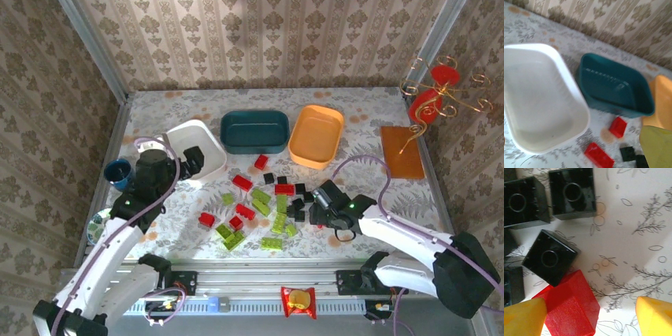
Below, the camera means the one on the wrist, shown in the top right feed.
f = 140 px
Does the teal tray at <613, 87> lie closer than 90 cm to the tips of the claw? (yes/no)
Yes.
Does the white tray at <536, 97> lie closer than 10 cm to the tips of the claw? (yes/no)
No.
